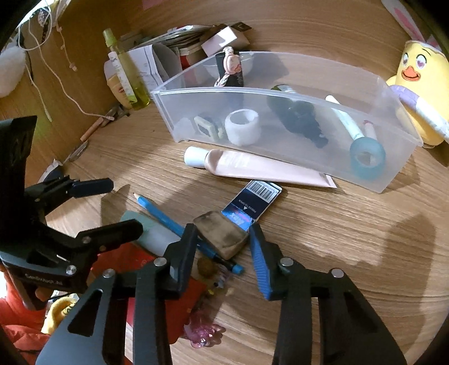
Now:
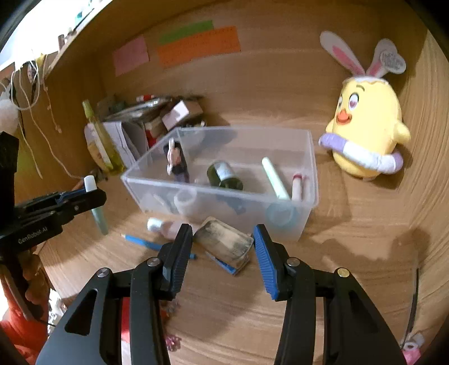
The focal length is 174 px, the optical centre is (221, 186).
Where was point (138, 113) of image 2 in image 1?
[173, 35]
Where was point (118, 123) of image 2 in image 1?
[148, 46]
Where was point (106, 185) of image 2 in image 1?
[126, 121]
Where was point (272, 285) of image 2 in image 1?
on the gripper
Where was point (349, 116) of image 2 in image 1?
[418, 74]
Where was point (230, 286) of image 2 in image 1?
[310, 247]
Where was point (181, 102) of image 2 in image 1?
[227, 27]
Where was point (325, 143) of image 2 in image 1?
[395, 94]
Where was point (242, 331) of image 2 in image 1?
hidden
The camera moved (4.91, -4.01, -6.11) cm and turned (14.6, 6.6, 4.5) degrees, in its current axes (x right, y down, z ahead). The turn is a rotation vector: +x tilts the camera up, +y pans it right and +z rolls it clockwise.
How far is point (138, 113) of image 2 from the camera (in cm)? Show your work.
In image 1: (173, 35)
Lens distortion: too large to triangulate
Depth by eye ≈ 31.4 cm
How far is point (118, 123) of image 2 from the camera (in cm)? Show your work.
In image 1: (148, 46)
Lens distortion: too large to triangulate
Depth by eye ≈ 30.5 cm
